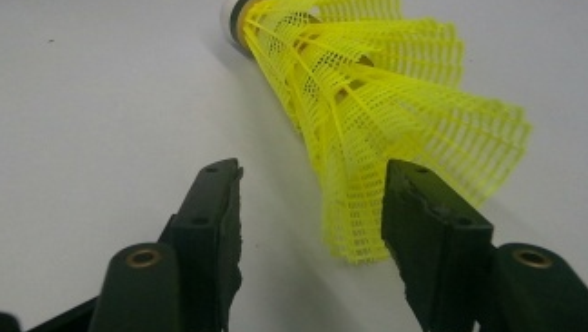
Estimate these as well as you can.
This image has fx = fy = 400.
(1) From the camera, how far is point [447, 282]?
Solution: approx. 7.2 centimeters
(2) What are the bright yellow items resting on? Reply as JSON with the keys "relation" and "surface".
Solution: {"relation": "on", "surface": "pale grey-white flat surface"}
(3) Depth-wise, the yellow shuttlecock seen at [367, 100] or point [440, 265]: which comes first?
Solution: point [440, 265]
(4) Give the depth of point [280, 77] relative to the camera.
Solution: approx. 14.7 centimeters
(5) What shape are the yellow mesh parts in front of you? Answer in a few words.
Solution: Flared, like open cones
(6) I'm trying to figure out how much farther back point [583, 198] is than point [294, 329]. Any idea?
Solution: approx. 4.0 centimeters
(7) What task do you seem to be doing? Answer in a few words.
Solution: Picking up shuttlecocks
